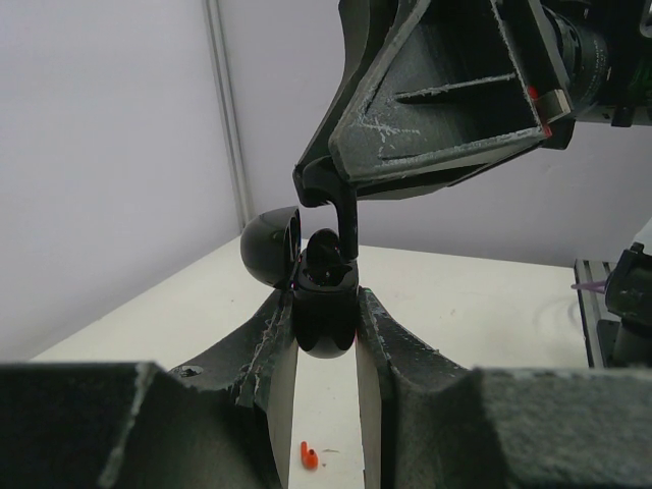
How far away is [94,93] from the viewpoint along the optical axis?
63.2 centimetres

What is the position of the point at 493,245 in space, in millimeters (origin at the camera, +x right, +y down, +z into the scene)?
(322, -7, 767)

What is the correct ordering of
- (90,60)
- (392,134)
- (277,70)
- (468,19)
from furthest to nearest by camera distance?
(277,70), (90,60), (468,19), (392,134)

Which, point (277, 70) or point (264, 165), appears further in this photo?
point (264, 165)

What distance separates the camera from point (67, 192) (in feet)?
2.01

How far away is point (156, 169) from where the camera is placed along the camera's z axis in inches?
29.79

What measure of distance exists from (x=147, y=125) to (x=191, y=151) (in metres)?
0.12

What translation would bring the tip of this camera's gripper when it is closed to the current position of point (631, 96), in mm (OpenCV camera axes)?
(172, -104, 74)

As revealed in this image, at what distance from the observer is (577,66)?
190mm

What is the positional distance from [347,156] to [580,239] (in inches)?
29.03

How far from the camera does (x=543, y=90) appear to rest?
0.15 metres

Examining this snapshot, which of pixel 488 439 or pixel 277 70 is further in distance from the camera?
pixel 277 70

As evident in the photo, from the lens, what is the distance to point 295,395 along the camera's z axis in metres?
0.46

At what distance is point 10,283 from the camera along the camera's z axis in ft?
1.81

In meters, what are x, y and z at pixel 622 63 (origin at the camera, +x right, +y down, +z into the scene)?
(0.166, -0.104, 0.221)

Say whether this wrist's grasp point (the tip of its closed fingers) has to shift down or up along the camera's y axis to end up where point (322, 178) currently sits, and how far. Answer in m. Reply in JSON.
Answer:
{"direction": "up", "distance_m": 0.038}

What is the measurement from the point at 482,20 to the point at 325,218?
30.24 inches

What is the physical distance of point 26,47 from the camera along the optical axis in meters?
0.54

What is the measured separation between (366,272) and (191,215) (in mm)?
397

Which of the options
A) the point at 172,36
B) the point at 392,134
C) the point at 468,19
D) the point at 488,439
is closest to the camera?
the point at 488,439

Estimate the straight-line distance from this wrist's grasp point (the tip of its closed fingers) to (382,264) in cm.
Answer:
61.6

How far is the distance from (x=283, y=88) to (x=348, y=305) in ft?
2.65

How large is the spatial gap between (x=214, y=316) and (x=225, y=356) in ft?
1.90

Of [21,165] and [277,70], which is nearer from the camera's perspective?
[21,165]

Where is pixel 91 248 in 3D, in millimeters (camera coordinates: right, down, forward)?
(-389, -1, 654)

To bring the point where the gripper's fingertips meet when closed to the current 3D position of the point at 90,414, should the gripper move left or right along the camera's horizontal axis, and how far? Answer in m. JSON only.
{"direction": "left", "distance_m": 0.019}

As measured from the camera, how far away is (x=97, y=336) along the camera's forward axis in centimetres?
60.2
